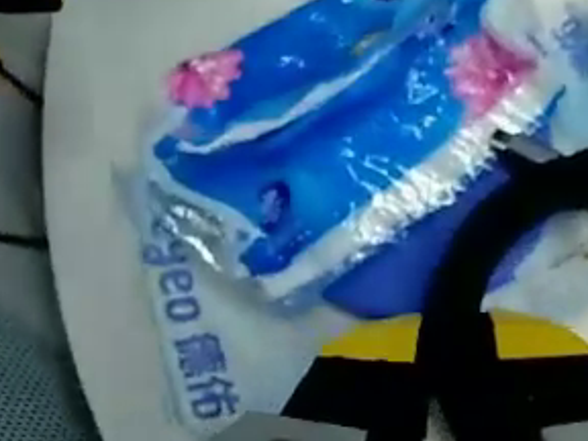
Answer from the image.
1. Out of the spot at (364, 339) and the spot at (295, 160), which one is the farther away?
spot at (295, 160)
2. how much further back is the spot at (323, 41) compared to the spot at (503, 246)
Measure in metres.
0.044
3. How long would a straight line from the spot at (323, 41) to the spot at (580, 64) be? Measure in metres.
0.105
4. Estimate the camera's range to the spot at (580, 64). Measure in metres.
0.132
